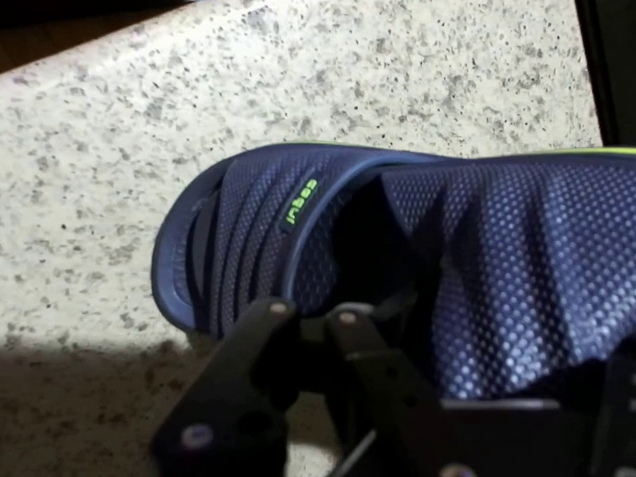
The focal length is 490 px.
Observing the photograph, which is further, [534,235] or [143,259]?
[143,259]

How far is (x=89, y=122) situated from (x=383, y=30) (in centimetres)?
18.7

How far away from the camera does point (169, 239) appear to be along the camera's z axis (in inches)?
10.83

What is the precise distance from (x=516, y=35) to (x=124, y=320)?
332 mm

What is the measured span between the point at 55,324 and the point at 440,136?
276 millimetres

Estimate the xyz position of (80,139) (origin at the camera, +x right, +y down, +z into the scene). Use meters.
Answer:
(-0.129, -0.054, 0.269)

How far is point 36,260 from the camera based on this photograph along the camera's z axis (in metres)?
0.273

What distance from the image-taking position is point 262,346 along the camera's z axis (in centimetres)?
11.3

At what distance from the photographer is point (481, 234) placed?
0.139 m

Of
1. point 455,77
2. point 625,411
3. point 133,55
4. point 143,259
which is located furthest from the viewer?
point 455,77

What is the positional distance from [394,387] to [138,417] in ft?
0.885

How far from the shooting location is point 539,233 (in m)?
0.133

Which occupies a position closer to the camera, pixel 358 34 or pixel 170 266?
pixel 170 266

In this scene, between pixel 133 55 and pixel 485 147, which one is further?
pixel 485 147

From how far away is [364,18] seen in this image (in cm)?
30.9

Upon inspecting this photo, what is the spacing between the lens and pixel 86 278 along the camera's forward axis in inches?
11.19

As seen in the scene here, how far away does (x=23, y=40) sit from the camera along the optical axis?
0.920 metres

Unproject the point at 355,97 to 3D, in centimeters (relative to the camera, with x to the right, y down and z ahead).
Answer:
(2.5, -9.3, 31.8)

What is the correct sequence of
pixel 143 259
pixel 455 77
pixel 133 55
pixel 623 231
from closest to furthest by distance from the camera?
pixel 623 231 → pixel 133 55 → pixel 143 259 → pixel 455 77

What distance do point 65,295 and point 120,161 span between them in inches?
3.26

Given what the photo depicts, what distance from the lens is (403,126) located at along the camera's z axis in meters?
0.335

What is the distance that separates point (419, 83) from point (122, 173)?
20.0cm

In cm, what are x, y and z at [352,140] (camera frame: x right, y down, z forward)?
(2.3, -6.5, 32.3)
